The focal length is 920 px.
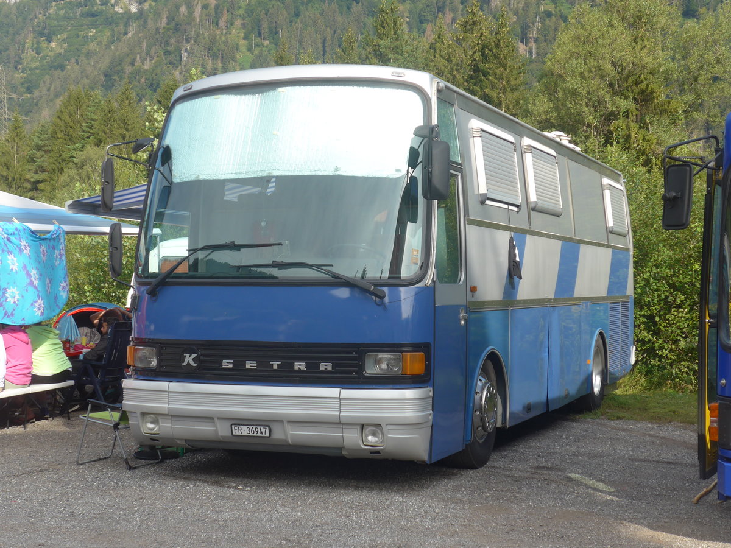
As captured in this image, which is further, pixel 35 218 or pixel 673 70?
pixel 673 70

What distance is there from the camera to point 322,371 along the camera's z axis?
21.4 ft

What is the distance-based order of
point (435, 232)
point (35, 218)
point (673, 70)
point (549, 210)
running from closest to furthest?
point (435, 232), point (549, 210), point (35, 218), point (673, 70)

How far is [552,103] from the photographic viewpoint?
53.0 m

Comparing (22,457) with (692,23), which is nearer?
(22,457)

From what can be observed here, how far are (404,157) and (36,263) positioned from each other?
5.39m

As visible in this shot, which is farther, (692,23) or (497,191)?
(692,23)

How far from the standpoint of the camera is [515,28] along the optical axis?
65.4 meters

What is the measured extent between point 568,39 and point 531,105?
4.36 m

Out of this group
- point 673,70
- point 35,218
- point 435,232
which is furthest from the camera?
point 673,70

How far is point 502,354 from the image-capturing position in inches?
320

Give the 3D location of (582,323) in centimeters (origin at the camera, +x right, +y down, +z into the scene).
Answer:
(259, 59, 1098)

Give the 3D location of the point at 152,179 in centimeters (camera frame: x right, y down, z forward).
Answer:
(-170, -76, 732)

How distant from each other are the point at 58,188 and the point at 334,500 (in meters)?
77.1

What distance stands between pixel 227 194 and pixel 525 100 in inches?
2120

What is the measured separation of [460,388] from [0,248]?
5485 mm

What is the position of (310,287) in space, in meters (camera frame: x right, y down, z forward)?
(-0.39, 0.09, 6.57)

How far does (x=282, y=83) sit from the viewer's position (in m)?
7.07

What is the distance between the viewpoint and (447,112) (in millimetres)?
7254

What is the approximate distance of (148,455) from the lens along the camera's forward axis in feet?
26.4

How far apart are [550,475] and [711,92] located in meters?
50.9

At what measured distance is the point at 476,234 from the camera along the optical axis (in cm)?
754

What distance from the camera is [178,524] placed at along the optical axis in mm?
5828
